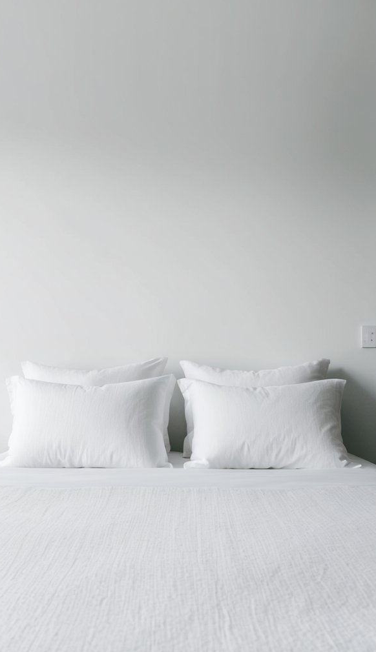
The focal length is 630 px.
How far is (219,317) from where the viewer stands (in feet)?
9.65

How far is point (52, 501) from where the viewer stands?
1988 millimetres

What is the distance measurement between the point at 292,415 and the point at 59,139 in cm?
165

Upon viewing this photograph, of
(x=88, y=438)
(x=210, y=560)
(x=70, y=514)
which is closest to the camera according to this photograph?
(x=210, y=560)

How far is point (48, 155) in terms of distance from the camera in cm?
292

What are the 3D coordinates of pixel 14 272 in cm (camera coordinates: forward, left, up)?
(292, 81, 25)

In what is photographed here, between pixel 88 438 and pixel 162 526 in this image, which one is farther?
pixel 88 438

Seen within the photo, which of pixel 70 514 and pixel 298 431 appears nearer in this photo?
pixel 70 514

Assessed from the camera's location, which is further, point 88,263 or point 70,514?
point 88,263

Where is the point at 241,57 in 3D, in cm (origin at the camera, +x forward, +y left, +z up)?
(293, -25, 126)

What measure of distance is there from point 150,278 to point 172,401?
22.9 inches

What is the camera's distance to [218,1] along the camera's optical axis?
2.92m

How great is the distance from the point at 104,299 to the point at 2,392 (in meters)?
0.64

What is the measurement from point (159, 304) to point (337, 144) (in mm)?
1123

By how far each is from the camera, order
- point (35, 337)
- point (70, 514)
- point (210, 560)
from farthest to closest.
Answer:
point (35, 337) → point (70, 514) → point (210, 560)

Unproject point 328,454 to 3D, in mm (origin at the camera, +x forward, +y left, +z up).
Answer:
(2504, -552, -506)

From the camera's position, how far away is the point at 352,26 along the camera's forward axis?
2.94 metres

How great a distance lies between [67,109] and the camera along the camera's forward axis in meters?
2.92

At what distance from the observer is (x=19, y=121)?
9.55 ft

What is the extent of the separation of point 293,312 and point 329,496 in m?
1.08

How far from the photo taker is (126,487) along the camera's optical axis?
7.07ft

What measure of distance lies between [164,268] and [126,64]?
982 millimetres

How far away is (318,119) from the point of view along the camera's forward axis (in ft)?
9.66
